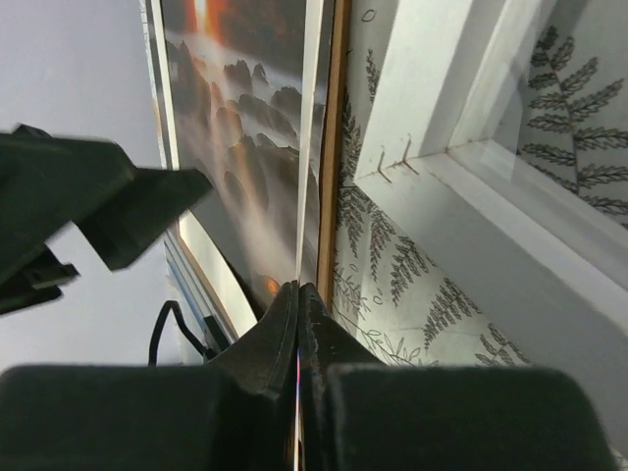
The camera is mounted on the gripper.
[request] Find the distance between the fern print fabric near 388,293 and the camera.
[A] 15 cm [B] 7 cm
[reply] A
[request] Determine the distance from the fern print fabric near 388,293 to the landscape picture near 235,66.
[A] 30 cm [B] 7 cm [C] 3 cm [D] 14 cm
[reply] D
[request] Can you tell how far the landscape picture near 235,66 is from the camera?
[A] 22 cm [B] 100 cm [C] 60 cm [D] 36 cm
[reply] A
